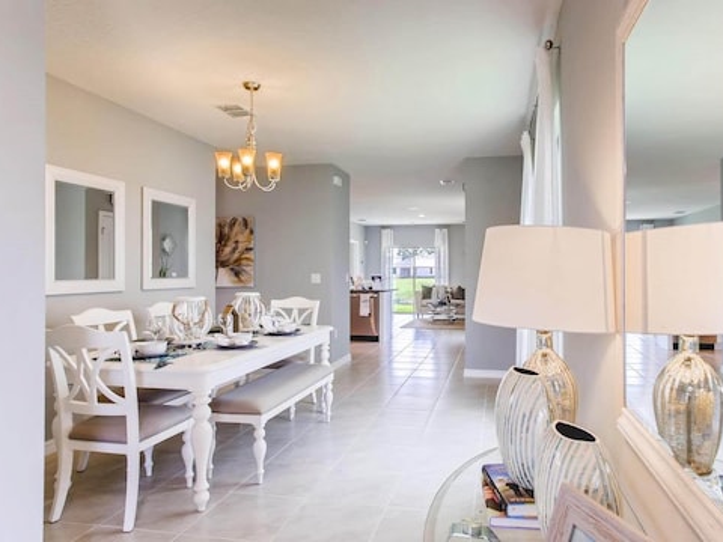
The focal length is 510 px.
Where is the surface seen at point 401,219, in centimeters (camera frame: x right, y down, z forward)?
(102, -131, 1285)

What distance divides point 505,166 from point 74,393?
4570 mm

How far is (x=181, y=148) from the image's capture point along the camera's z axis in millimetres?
4916

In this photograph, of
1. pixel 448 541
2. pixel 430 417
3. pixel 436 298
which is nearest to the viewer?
pixel 448 541

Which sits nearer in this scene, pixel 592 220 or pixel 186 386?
pixel 592 220

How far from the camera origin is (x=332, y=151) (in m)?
5.52

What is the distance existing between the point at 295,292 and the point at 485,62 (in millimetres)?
3801

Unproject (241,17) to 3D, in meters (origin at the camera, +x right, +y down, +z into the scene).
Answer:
(-0.60, -1.28, 2.65)

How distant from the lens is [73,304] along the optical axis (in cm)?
374

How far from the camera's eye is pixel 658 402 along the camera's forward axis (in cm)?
92

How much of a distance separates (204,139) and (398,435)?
3372 millimetres

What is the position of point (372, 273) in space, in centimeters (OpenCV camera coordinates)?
(35, 7, 1478)

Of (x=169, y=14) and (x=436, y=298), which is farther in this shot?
(x=436, y=298)

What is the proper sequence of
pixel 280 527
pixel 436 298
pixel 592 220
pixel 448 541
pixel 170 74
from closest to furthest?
pixel 448 541 < pixel 592 220 < pixel 280 527 < pixel 170 74 < pixel 436 298

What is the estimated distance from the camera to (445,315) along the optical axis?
1191cm

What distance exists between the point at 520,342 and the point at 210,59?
2.82m

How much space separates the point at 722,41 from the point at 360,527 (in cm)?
235

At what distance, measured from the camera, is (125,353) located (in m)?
2.42

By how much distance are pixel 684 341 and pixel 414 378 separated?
4895 millimetres

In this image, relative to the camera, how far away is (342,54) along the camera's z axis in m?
3.06

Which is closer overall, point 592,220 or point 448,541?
point 448,541

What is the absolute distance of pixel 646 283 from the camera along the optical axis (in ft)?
3.34

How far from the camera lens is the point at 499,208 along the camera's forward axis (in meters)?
5.60
